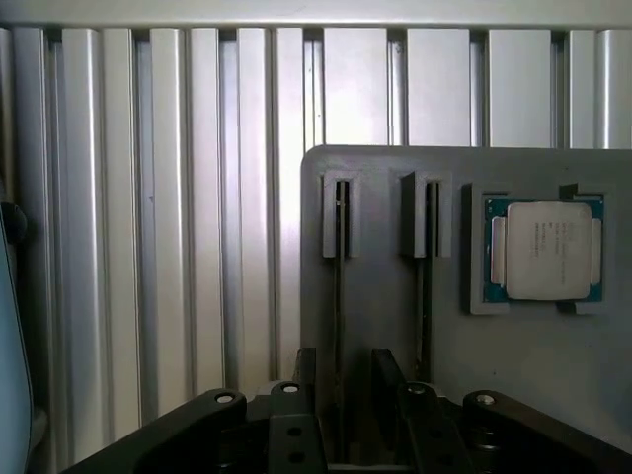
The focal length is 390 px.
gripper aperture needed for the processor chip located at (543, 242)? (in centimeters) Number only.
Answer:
5.0
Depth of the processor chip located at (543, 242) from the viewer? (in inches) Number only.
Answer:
6.5
